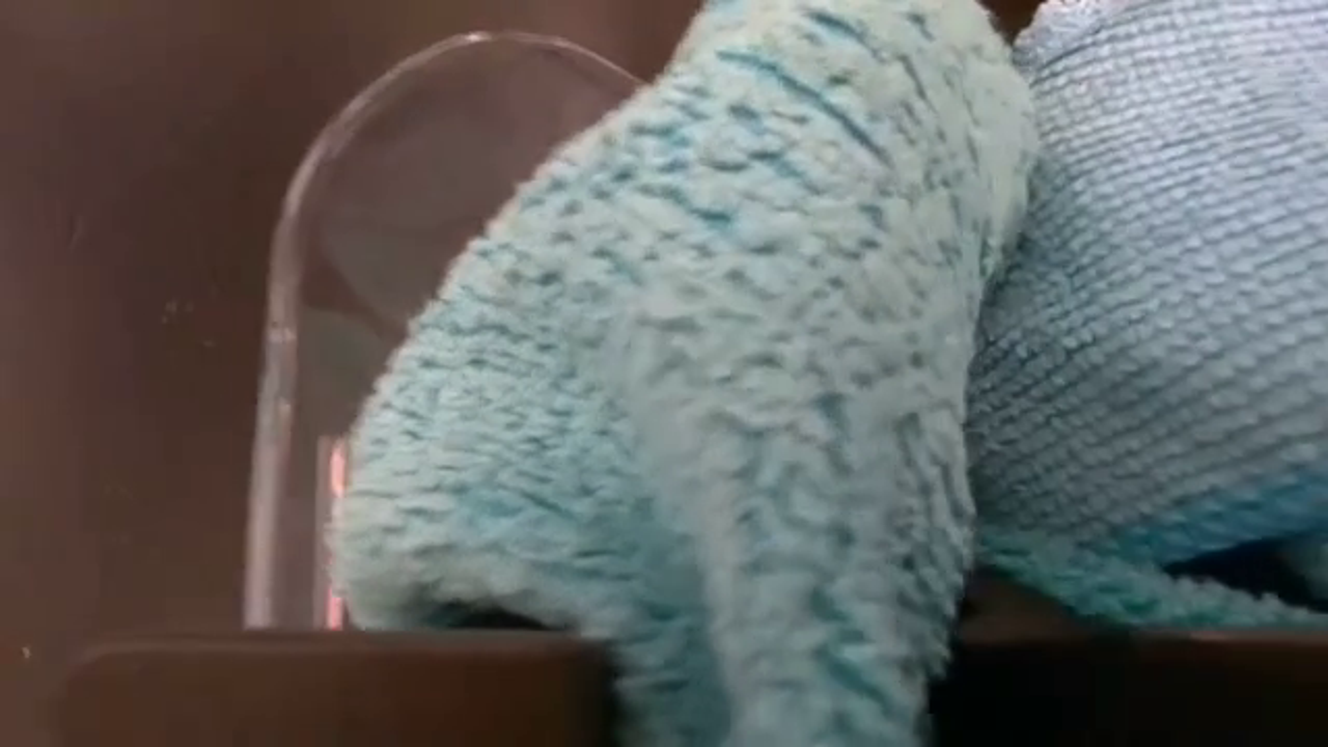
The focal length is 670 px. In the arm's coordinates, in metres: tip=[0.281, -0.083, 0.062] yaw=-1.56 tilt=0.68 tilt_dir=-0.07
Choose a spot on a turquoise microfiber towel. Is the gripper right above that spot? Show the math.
Turquoise microfiber towel: at (656, 449)
Spot straight below the gripper: (731, 497)
Offset right in the image ≈ -0.014 m
Offset up in the image ≈ -0.005 m, after correcting for the viewing angle (in raw pixels, the point is above the landing spot)
Image right, in the arm's axes = (cos(yaw), sin(yaw)) = (cos(-1.56), sin(-1.56)) = (0.011, -1.000)
Image up, in the arm's axes = (-sin(yaw), cos(yaw)) = (1.000, 0.011)
Move = offset right · image right + offset up · image up = -0.014 · (0.011, -1.000) + (-0.005) · (1.000, 0.011) = (-0.005, 0.014) m
Goal = tip + move = (0.281, -0.083) + (-0.005, 0.014) = (0.276, -0.069) m
Distance to move = √((-0.005)² + 0.014²) = 0.015 m
Lined up (within 0.02 m)? 0.015 < 0.02, so yes
